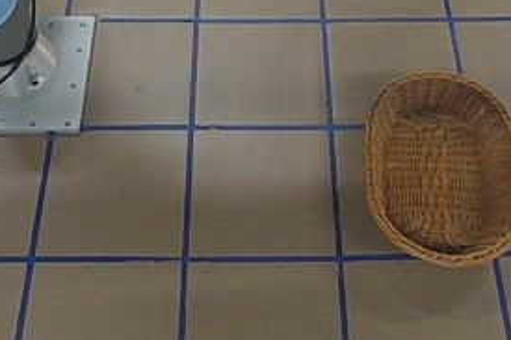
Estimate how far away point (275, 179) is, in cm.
113.0
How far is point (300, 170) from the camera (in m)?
1.14
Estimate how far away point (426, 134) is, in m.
1.15
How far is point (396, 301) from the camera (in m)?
1.03
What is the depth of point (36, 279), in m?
1.05
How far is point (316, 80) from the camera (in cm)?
122.9
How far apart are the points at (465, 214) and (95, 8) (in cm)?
77.3
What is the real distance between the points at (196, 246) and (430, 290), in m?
0.36
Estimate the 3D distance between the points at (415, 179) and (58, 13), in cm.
73.1
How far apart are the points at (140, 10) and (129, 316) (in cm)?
59.5
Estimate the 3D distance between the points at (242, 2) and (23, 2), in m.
0.42
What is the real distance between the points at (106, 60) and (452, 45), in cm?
63.6
